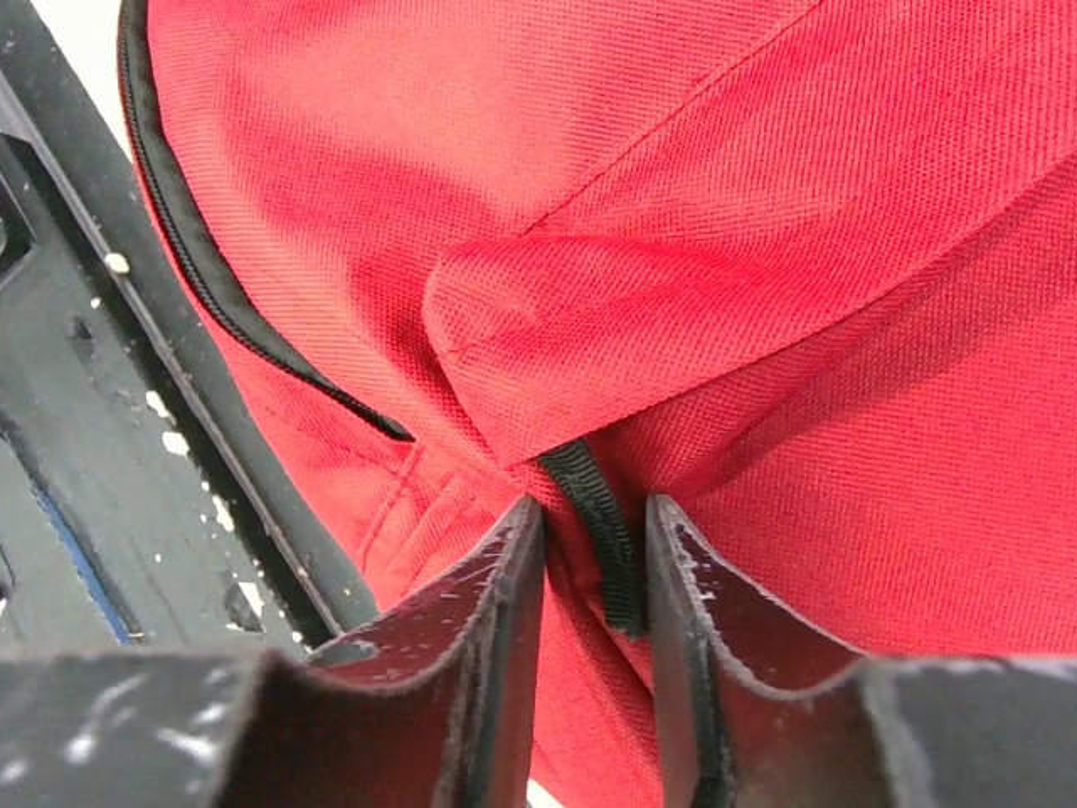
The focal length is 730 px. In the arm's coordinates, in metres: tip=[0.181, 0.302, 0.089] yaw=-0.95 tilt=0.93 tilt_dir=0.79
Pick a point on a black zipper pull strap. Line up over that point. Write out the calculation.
Black zipper pull strap: at (572, 470)
Where the gripper would land: (597, 509)
Error right in the picture ≈ 0.000 m
Error up in the picture ≈ 0.009 m
Picture right, in the arm's axes = (cos(yaw), sin(yaw)) = (cos(-0.95), sin(-0.95)) = (0.582, -0.813)
Picture up, in the arm's axes = (-sin(yaw), cos(yaw)) = (0.813, 0.582)
Move = error right × picture right + error up × picture up = 0.000 × (0.582, -0.813) + 0.009 × (0.813, 0.582) = (0.007, 0.005) m
New position = tip + move = (0.181, 0.302) + (0.007, 0.005) = (0.188, 0.307) m
Length of the move = √(0.007² + 0.005²) = 0.009 m
Lined up to begin with (within 0.02 m)? 0.009 < 0.02, so yes
